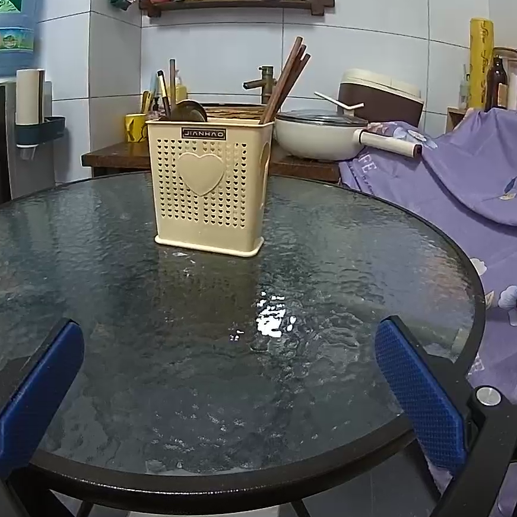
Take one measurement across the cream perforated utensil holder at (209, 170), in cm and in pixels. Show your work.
Physical size ≈ 15.7 cm
Opposite edges: (199, 249), (210, 121)
Apparent size = √((210 - 199)² + (249 - 121)²) = 128 px
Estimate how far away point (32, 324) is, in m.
0.29
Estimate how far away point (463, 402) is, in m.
0.06
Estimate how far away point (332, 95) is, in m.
1.34
